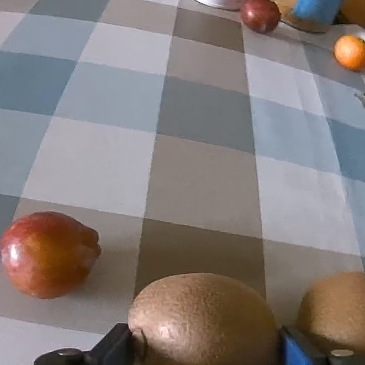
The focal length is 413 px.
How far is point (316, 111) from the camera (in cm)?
30.2
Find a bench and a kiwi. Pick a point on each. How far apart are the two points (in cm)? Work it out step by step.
Bench: pixel (148, 126), depth ≈ 24.0 cm
Kiwi: pixel (205, 338), depth ≈ 12.0 cm
Offset across the image ≈ 10.3 cm
Depth offset = 24.0 - 12.0 = 12.0 cm
Distance = √(offset across the image² + depth offset²) = √(10.3² + 12.0²) = 15.8 cm
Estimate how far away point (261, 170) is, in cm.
24.5
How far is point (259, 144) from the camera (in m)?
0.257
